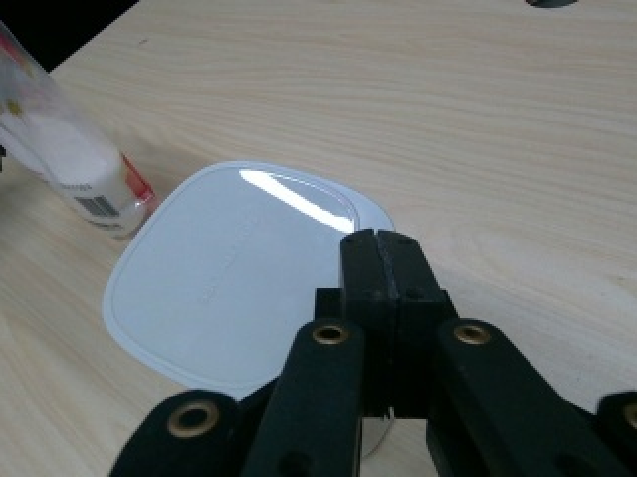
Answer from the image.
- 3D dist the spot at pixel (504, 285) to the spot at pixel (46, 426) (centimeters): 27.5
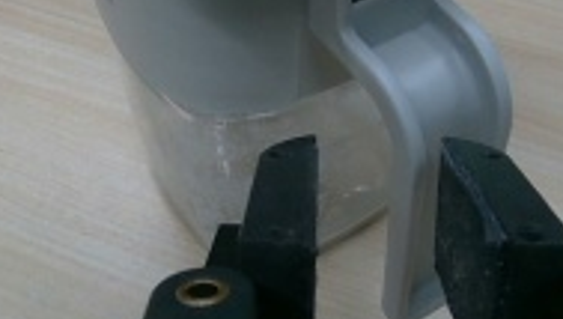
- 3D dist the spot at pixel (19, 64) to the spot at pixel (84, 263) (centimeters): 9.0
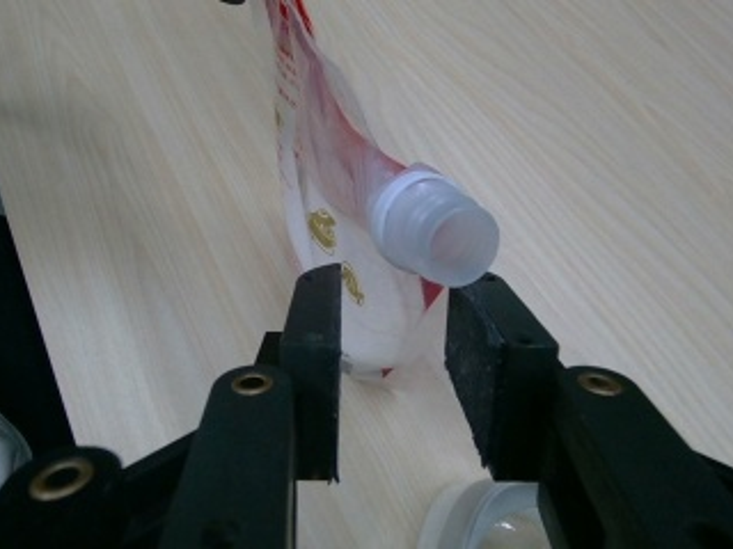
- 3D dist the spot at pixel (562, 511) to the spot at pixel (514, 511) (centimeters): 19.9
